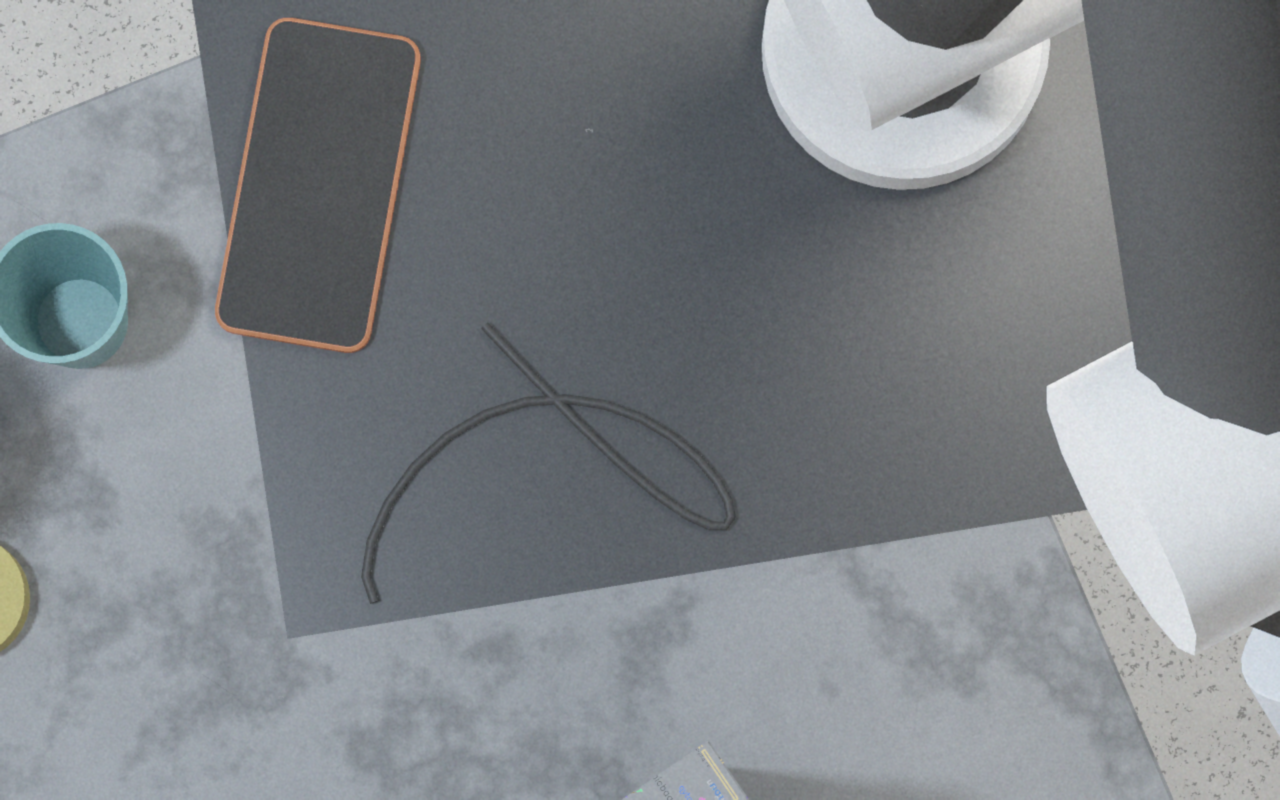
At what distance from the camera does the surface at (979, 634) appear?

Its depth is about 6.3 ft.

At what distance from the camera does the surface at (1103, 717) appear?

Its depth is about 6.3 ft.

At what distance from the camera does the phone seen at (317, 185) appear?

Its depth is about 6.4 ft.

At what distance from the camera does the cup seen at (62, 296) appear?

Its depth is about 6.4 ft.

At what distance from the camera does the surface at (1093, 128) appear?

Its depth is about 6.4 ft.

